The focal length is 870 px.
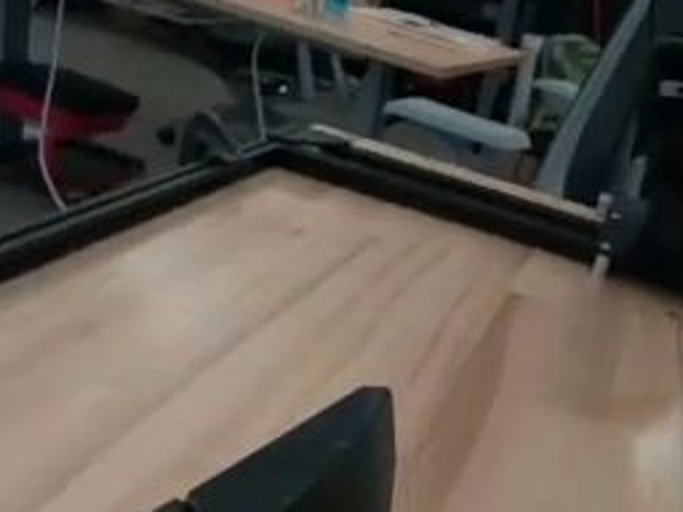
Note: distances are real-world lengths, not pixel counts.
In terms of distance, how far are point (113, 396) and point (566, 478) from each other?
224 millimetres

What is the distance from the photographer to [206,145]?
78.0 centimetres

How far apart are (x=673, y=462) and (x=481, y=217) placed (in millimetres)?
373

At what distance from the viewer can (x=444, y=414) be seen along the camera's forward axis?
0.470 m

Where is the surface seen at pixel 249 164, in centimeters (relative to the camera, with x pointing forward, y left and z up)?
(80.2, 7.6, 8.0)

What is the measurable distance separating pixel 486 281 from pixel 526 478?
0.267 metres

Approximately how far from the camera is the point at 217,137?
0.780 m

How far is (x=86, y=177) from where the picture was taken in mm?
3246

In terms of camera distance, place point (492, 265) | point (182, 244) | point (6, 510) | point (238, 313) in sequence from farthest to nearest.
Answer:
point (492, 265) → point (182, 244) → point (238, 313) → point (6, 510)

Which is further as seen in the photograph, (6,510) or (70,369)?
(70,369)

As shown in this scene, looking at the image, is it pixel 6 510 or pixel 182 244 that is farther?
pixel 182 244

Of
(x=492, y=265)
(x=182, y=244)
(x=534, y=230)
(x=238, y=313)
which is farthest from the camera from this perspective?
(x=534, y=230)

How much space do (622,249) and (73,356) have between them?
46.7 centimetres

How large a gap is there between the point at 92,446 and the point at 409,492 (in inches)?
5.43

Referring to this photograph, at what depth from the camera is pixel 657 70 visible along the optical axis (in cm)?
54.2

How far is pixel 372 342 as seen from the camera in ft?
1.762

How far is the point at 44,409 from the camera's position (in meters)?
0.421

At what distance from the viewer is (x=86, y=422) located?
1.368ft

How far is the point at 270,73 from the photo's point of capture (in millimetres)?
3822

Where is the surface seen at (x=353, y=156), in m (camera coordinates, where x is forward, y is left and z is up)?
(0.879, -0.016, 0.099)

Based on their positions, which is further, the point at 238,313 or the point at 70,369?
the point at 238,313

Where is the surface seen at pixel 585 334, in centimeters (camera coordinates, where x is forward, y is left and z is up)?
(60.8, -17.6, -5.7)

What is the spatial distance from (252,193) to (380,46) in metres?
1.545
